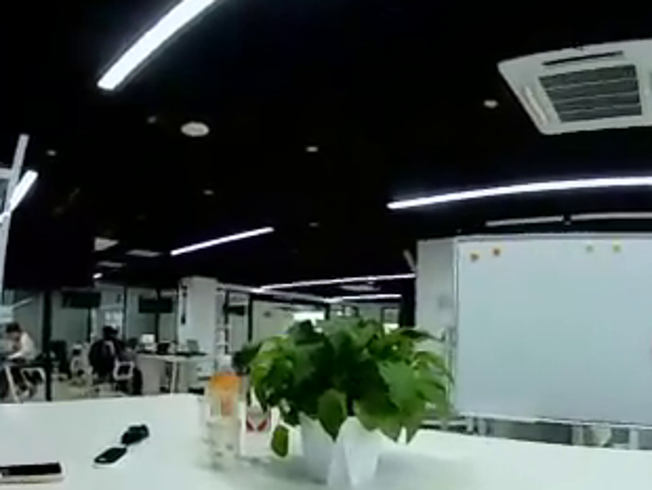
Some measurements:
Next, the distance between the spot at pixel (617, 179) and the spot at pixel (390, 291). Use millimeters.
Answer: Close to 2671 millimeters.
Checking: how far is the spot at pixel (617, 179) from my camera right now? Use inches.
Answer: Approximately 128.3 inches.
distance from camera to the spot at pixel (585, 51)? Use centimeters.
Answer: It's roughly 185.5 centimeters from the lens.
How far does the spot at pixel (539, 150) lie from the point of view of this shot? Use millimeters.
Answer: I'd estimate 3238 millimeters.
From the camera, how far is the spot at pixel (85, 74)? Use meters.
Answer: The camera is 2.623 meters from the spot at pixel (85, 74).
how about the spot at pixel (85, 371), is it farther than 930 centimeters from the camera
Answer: no
